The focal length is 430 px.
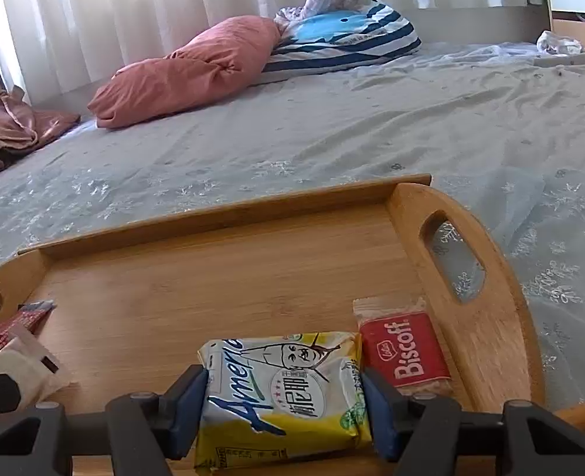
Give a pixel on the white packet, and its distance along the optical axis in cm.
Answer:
(14, 364), 17.4 cm

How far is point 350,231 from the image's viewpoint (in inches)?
12.10

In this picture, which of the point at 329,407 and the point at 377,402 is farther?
the point at 329,407

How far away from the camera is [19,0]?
4.440 ft

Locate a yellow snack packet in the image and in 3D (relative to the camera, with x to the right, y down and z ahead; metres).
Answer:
(283, 394), at (-0.003, 0.048, 0.129)

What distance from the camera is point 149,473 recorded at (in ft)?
0.197

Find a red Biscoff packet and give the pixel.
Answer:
[400, 350]

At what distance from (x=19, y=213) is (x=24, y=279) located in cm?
30.0

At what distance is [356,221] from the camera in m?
0.321

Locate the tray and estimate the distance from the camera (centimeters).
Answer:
(230, 270), 29.0 centimeters

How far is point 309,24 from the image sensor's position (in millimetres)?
1230

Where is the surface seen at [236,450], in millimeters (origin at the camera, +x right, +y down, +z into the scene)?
(-17, 63, 120)

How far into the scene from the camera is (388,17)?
1157 millimetres

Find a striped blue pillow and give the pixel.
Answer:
[342, 35]

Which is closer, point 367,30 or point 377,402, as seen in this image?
point 377,402

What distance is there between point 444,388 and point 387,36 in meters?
1.200

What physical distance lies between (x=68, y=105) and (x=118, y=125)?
0.776 meters

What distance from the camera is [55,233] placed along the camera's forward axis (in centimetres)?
44.1

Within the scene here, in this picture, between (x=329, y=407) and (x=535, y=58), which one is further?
(x=535, y=58)

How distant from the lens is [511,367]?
0.151 metres

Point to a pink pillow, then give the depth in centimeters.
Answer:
(184, 70), 101.8 centimeters

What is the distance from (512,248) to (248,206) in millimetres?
198

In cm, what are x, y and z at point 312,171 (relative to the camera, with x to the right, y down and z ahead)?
(2.1, -6.8, 44.5)
